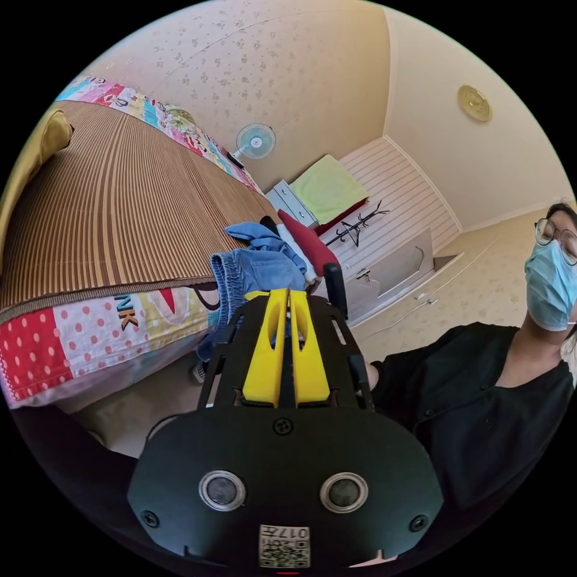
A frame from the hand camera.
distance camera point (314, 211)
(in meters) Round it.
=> Approximately 2.8 metres.
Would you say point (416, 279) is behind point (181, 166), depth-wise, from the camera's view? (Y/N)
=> Y.
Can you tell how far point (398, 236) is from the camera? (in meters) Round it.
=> Approximately 2.7 metres.
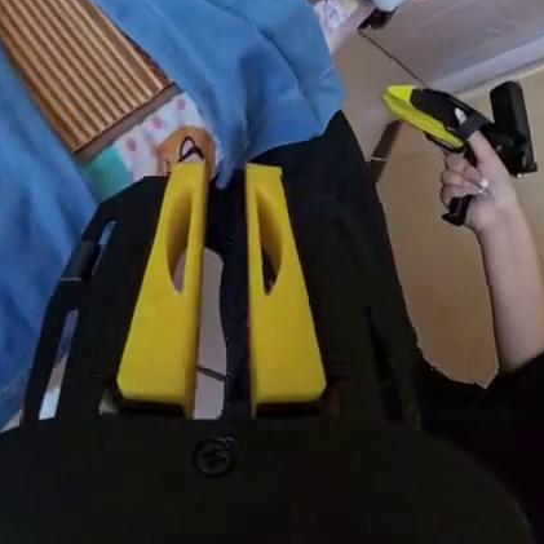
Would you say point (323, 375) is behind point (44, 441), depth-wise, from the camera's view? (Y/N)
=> Y.
